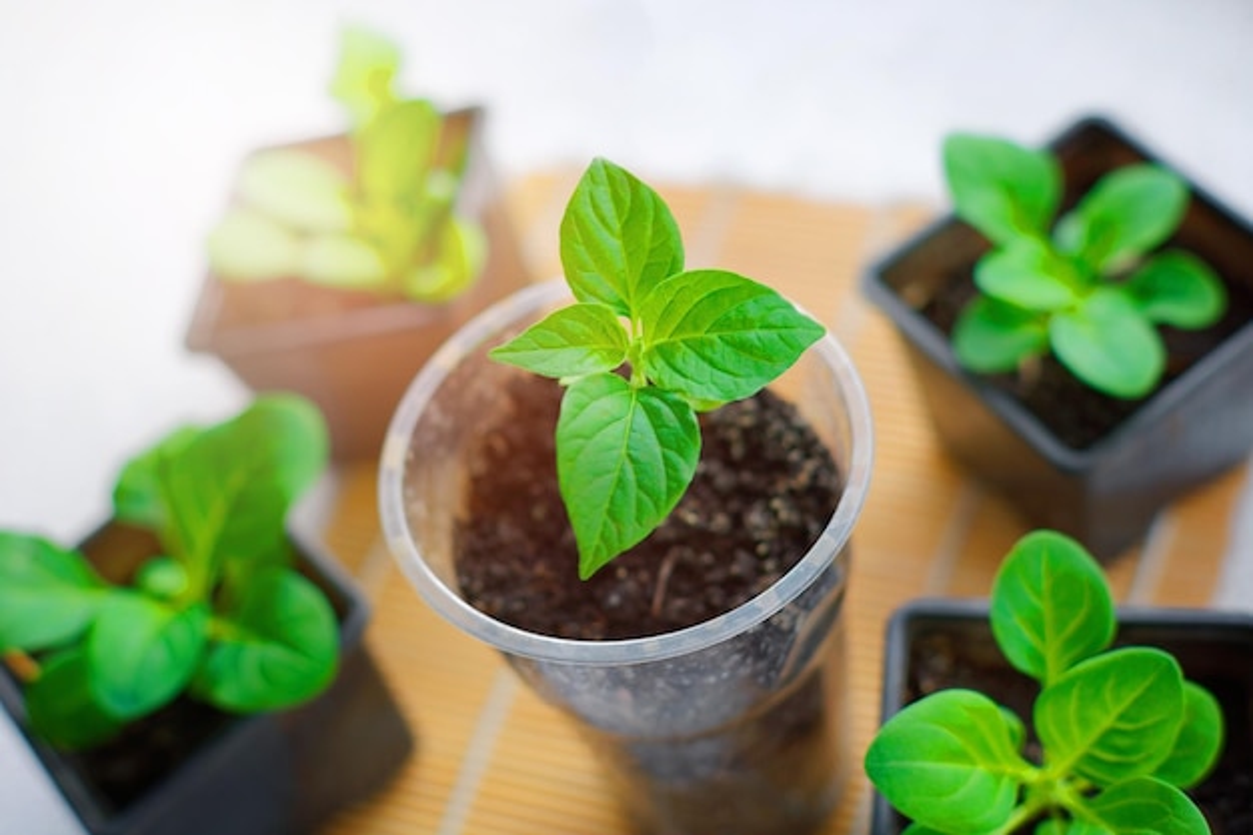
The real-world width of the small green sprout located at (645, 357) is close to 5.0 cm.
The true width of the brown plastic pot located at (355, 325) is 6.2 cm.
The scene depth at the brown plastic pot located at (355, 325) is 43.8 cm.
The broad green leaf located at (621, 463) has a width of 1.9 cm.
